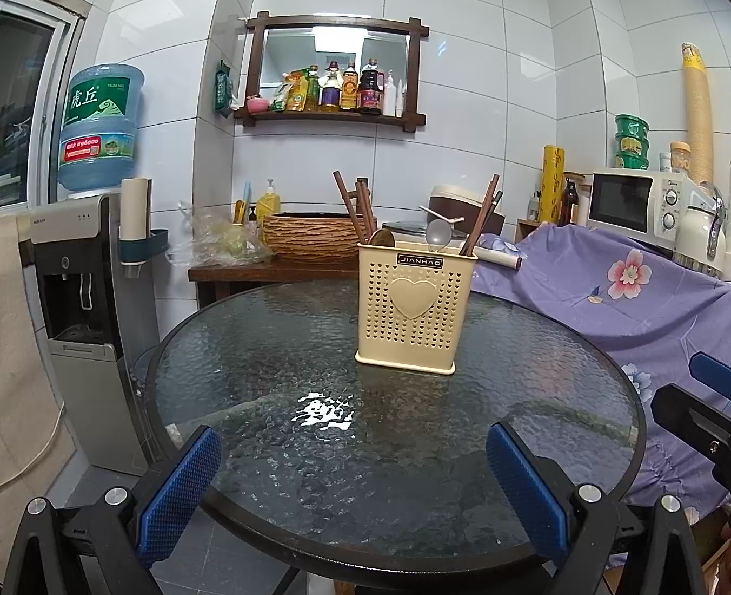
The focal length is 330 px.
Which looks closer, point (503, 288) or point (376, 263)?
point (376, 263)

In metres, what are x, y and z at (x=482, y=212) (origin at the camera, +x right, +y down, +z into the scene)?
(0.156, -0.115, 0.415)

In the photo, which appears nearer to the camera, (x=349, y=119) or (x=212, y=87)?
(x=212, y=87)

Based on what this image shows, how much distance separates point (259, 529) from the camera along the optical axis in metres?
0.180

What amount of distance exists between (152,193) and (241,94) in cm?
61.2

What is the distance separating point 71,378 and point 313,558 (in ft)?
3.506

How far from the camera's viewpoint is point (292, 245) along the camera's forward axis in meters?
0.982

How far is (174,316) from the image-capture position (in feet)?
3.313

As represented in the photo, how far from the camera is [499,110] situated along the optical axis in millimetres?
1277

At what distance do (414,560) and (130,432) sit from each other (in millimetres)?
1043

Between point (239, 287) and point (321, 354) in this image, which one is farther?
point (239, 287)

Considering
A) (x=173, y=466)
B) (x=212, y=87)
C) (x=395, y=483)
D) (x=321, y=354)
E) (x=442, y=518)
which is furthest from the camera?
(x=212, y=87)

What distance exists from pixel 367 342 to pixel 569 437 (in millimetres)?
279

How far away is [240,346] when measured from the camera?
18.04 inches

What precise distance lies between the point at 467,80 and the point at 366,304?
1.375 meters

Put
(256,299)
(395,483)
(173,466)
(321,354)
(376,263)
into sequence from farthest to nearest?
(256,299) > (321,354) > (376,263) > (395,483) > (173,466)

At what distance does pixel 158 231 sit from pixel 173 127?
0.346 m

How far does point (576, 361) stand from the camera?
478 millimetres

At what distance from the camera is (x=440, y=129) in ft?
4.238

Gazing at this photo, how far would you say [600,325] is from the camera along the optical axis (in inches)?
28.34

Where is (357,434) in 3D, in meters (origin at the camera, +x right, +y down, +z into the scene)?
(-0.008, 0.131, 0.299)

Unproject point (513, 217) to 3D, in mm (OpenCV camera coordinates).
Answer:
(701, -388, 1435)

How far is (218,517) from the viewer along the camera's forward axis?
0.193m
